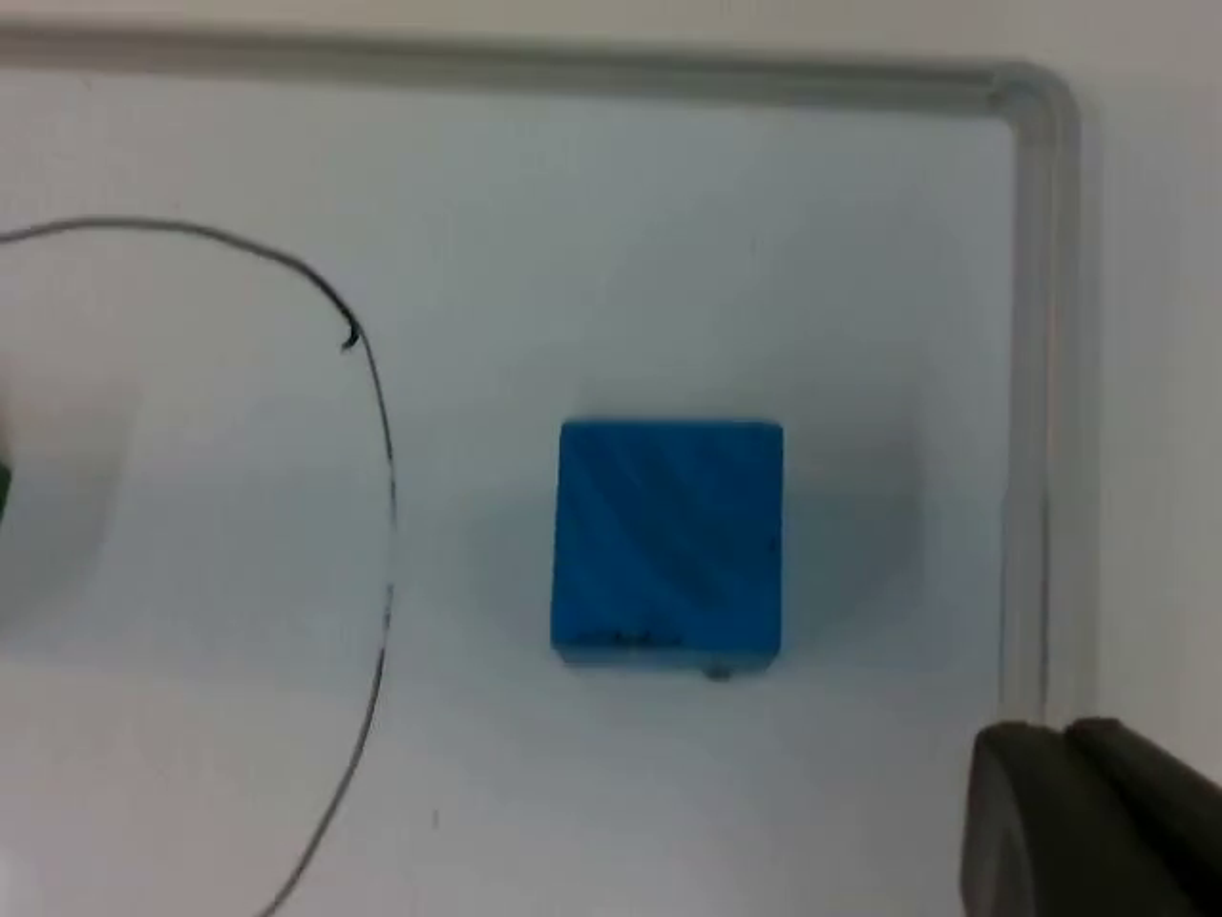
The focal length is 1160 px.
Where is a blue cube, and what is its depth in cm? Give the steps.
Position in the image: (669, 505)
Edge pixels: (665, 663), (669, 420)
Size in pixels = sqrt((669 - 665)**2 + (663 - 420)**2) = 243 px
Physical size ~ 5.1 cm
Distance from the camera = focal length * physical size / size in pixels = 1160 * 5.1 / 243 = 24.3 cm
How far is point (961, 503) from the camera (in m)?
0.288
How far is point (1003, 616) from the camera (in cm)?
28.1
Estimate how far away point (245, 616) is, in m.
0.295
